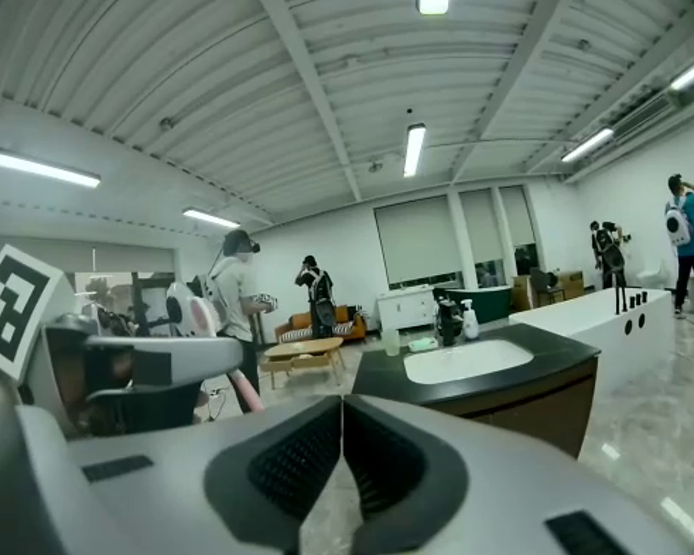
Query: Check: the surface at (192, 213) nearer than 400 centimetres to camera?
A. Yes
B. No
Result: A
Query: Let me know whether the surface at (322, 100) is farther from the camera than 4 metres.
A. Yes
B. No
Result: B
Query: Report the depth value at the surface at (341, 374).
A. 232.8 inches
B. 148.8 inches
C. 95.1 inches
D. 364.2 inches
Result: C
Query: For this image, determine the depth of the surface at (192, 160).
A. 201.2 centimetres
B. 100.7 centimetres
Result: A
